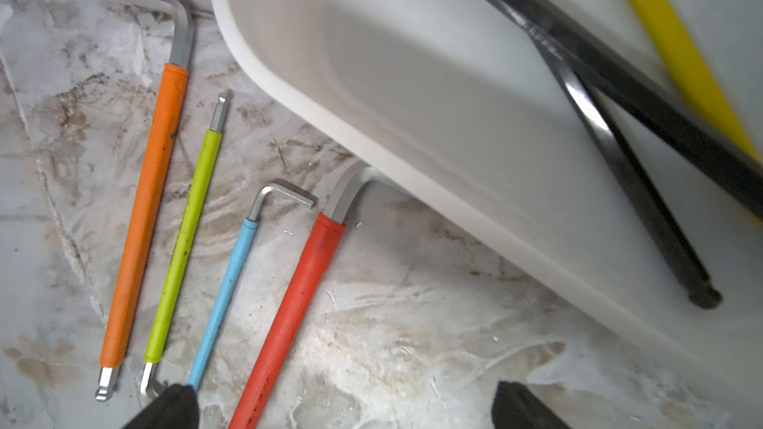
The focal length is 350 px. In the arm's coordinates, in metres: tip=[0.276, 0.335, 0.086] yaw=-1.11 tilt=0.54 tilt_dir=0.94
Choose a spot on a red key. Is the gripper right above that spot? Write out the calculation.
Red key: at (281, 346)
Where the gripper would land: (388, 322)
Offset right in the image ≈ -0.049 m
Offset up in the image ≈ -0.011 m
Image right, in the arm's axes = (cos(yaw), sin(yaw)) = (cos(-1.11), sin(-1.11)) = (0.445, -0.896)
Image up, in the arm's axes = (-sin(yaw), cos(yaw)) = (0.896, 0.445)
Move = offset right × image right + offset up × image up = -0.049 × (0.445, -0.896) + (-0.011) × (0.896, 0.445) = (-0.032, 0.039) m
Goal = tip + move = (0.276, 0.335) + (-0.032, 0.039) = (0.244, 0.374) m
Distance to move = √((-0.032)² + 0.039²) = 0.050 m
Lined up (within 0.02 m)? 0.050 ≥ 0.02, so no
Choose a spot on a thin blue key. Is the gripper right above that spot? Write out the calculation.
Thin blue key: at (225, 298)
Where the gripper would land: (388, 322)
Offset right in the image ≈ -0.083 m
Offset up in the image ≈ 0.006 m
Image right, in the arm's axes = (cos(yaw), sin(yaw)) = (cos(-1.11), sin(-1.11)) = (0.445, -0.896)
Image up, in the arm's axes = (-sin(yaw), cos(yaw)) = (0.896, 0.445)
Move = offset right × image right + offset up × image up = -0.083 × (0.445, -0.896) + 0.006 × (0.896, 0.445) = (-0.032, 0.077) m
Goal = tip + move = (0.276, 0.335) + (-0.032, 0.077) = (0.244, 0.412) m
Distance to move = √((-0.032)² + 0.077²) = 0.083 m
Lined up (within 0.02 m)? 0.083 ≥ 0.02, so no
